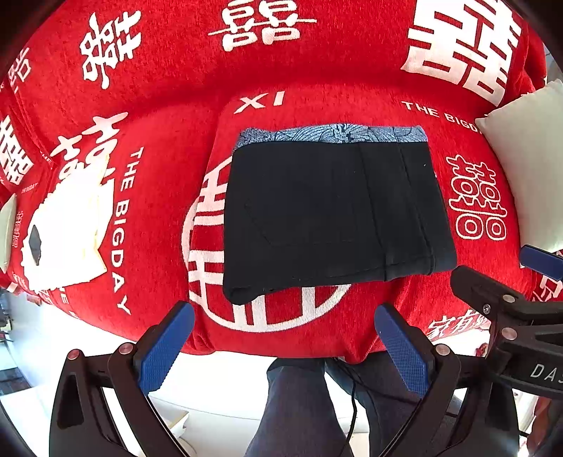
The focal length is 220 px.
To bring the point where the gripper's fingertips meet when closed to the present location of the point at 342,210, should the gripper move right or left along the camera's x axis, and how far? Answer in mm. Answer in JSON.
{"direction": "right", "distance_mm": 63}

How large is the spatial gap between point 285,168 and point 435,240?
7.48 inches

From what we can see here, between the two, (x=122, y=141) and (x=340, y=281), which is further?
(x=122, y=141)

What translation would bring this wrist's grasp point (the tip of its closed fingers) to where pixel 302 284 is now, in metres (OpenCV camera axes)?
(0.017, 0.012, 0.086)

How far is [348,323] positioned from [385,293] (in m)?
0.066

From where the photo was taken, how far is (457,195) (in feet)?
0.912

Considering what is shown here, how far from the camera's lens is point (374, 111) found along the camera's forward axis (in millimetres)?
330

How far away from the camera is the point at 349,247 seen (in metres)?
0.217

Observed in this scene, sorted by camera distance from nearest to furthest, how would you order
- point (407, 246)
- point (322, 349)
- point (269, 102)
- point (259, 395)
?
point (407, 246)
point (322, 349)
point (269, 102)
point (259, 395)

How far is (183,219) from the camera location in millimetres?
331

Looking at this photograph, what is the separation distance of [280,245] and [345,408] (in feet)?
2.951

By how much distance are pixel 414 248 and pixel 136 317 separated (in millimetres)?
435

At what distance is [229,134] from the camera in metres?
0.362

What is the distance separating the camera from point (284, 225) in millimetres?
228

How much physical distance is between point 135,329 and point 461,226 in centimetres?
59.5

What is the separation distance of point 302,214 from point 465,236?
0.908 feet

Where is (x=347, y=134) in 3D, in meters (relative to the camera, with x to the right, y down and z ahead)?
(0.078, -0.132, 0.241)

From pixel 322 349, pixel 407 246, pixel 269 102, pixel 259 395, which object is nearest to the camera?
pixel 407 246

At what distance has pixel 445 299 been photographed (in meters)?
0.262

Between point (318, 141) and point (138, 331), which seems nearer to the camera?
point (318, 141)

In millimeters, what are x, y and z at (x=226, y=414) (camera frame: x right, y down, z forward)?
(-263, 786, 709)

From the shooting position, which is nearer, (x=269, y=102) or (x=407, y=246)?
(x=407, y=246)

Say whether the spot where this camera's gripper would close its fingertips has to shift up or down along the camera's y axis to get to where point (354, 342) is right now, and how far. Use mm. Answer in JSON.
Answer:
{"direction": "down", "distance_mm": 116}

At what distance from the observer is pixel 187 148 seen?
360 millimetres

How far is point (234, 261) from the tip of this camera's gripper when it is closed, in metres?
0.112

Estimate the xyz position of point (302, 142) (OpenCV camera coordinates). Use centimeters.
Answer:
(2.0, -11.6, 24.0)

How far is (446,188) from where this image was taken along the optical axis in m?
0.283
